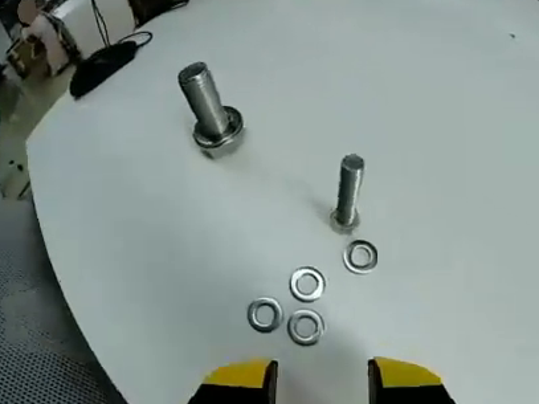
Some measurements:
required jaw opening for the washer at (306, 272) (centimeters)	2
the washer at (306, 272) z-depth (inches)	6
